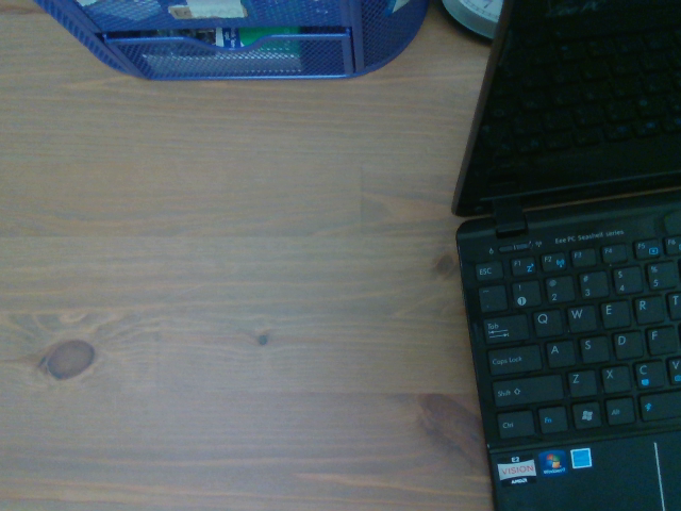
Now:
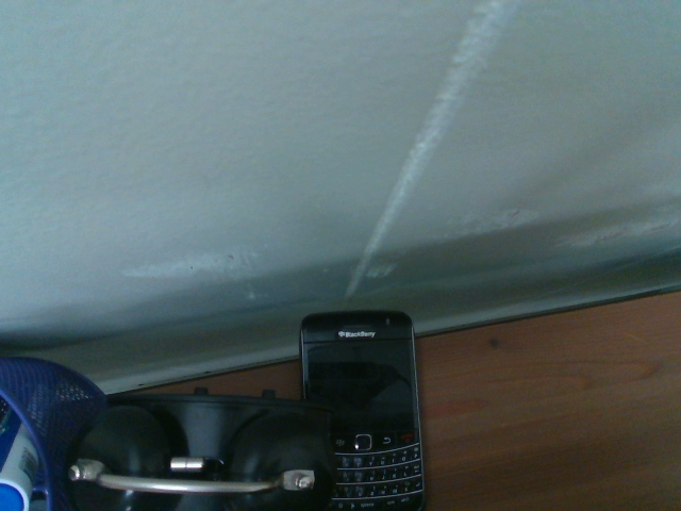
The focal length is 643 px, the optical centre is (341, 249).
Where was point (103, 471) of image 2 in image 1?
out of view
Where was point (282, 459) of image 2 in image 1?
out of view
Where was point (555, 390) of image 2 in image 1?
out of view
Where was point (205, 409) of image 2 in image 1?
out of view
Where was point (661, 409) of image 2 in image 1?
out of view
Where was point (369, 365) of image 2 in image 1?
out of view
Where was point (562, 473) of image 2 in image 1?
out of view
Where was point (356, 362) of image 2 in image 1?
out of view
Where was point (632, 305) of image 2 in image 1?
out of view
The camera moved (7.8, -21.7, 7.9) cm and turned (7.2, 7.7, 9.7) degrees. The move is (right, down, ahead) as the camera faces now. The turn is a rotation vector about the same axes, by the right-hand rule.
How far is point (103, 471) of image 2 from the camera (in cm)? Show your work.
Match in image 1: out of view, so can't triangulate
Estimated depth ≈ 22.3 cm
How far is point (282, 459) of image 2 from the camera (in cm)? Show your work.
Match in image 1: out of view, so can't triangulate
Estimated depth ≈ 23.5 cm
